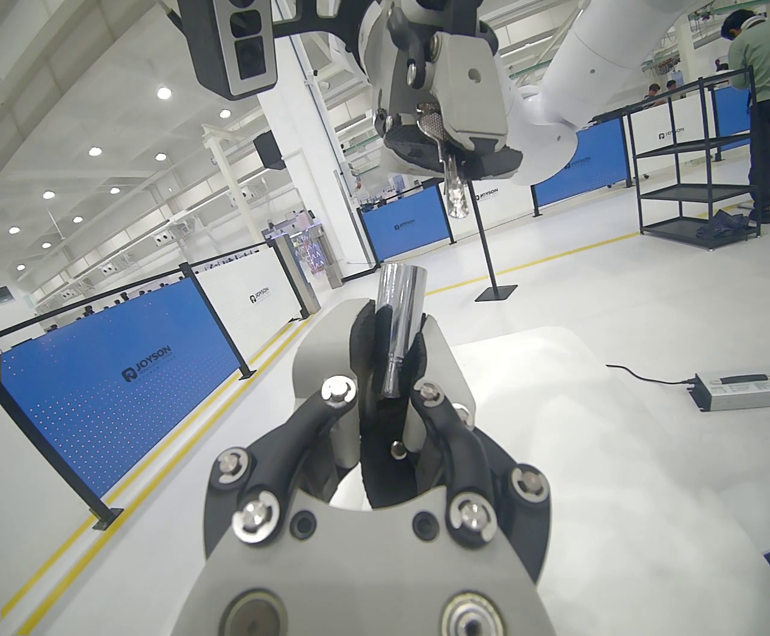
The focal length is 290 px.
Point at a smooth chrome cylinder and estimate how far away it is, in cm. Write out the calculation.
Location: (402, 283)
Edge pixels: (388, 396), (404, 265)
Size in pixels = √((404 − 388)² + (396 − 265)²) = 132 px
Actual size ≈ 4.9 cm
Distance from the camera = focal length × actual size ÷ size in pixels = 290 × 4.9 ÷ 132 = 10.8 cm
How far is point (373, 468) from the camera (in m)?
0.105
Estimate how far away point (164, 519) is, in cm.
139.7
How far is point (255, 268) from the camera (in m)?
3.354
